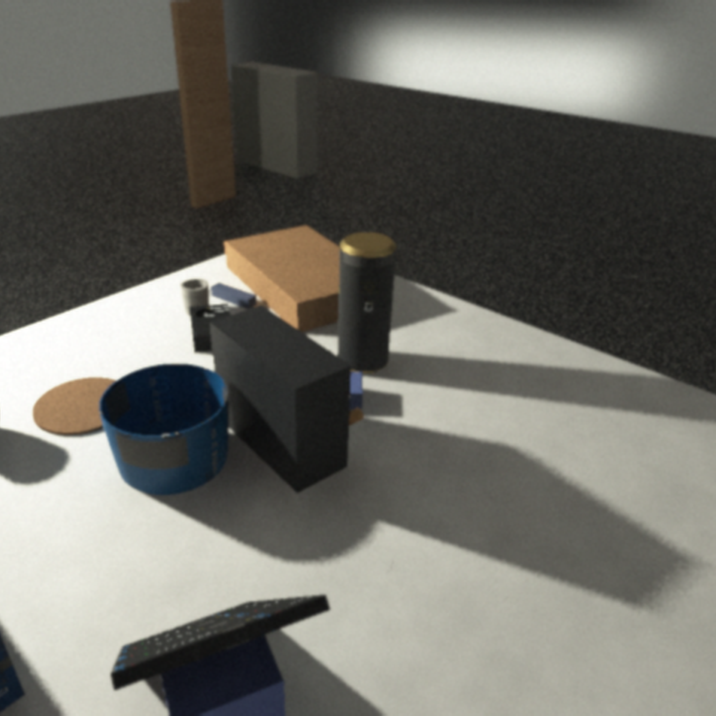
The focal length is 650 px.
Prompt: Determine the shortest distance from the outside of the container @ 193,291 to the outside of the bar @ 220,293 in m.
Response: 0.023

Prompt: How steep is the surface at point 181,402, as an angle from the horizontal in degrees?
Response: 85

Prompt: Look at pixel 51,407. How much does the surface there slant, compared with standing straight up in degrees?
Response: 90

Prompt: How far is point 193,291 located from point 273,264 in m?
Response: 0.110

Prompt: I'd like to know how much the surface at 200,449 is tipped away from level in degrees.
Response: 86

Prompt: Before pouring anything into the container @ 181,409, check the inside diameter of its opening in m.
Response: 0.098

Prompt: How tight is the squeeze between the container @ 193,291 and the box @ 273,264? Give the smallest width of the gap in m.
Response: 0.062

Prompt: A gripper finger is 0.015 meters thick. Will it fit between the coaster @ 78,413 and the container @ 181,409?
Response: yes

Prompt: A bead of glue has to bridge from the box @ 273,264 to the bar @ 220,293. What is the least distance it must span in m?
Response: 0.010

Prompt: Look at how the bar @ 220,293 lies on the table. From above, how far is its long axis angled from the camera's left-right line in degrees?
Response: 33

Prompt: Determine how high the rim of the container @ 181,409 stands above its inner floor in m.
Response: 0.056

